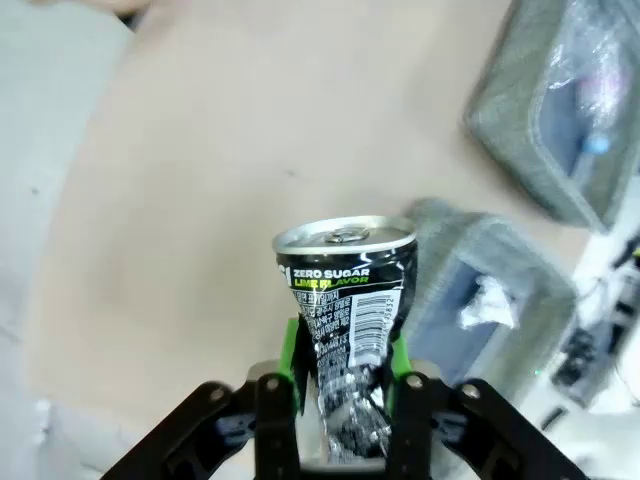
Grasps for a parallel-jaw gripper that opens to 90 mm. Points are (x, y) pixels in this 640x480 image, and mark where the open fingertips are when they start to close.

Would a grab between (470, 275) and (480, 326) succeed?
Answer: Yes

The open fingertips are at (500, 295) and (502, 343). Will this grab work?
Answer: No

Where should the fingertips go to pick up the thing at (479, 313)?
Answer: [[478, 266], [481, 329]]

